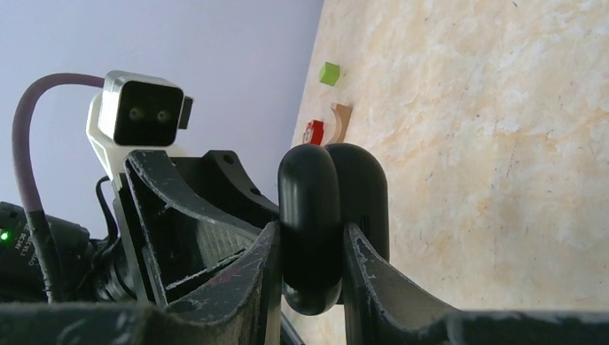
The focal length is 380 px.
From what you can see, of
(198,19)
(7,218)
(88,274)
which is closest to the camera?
(7,218)

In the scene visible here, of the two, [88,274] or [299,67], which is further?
[299,67]

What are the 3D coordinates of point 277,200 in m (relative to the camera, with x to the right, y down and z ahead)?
(-0.060, 0.063, 0.863)

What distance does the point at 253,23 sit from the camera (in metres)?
0.857

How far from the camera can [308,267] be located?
5.35 inches

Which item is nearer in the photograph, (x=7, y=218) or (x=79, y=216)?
(x=7, y=218)

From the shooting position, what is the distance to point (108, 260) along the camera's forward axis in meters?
0.249

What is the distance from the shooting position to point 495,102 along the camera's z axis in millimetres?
272

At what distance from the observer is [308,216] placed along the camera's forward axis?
0.134 m

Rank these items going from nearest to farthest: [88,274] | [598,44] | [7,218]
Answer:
[598,44] < [7,218] < [88,274]

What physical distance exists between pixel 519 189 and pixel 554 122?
44 mm

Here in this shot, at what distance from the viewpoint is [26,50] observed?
2.420 ft

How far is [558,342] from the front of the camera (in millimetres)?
31

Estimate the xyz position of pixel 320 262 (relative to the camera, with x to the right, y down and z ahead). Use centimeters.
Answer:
(0.6, 3.2, 13.6)

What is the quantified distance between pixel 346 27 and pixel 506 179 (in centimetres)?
48.6

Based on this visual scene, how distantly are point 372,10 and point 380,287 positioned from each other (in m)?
0.541

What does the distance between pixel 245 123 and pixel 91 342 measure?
32.95 inches

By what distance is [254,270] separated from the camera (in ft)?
0.311

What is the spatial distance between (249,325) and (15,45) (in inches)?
34.79

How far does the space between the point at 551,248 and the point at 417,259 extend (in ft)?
0.409

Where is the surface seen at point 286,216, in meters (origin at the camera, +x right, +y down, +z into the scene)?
(-0.006, 0.016, 0.139)

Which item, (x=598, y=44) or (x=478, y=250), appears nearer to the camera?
(x=598, y=44)

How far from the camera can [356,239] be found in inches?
4.78
